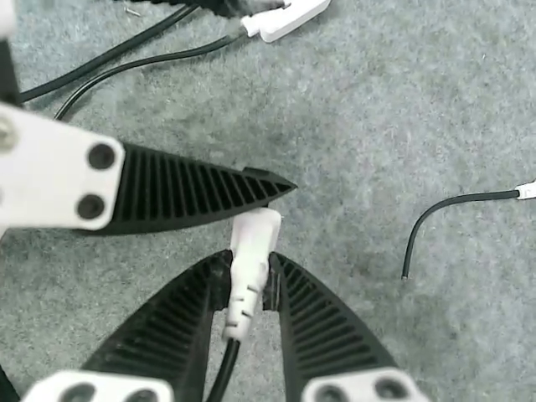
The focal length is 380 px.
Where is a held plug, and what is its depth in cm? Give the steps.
Location: (253, 230)
Opposite edges: (230, 270), (267, 276)
Size in pixels = √((267 − 230)² + (276 − 270)²) = 37 px
Real size ≈ 1.2 cm
Depth = focal length × real size / size in pixels = 380 × 1.2 / 37 = 12.3 cm
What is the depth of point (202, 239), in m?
0.231
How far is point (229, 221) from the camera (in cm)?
23.4
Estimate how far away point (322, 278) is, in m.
0.242
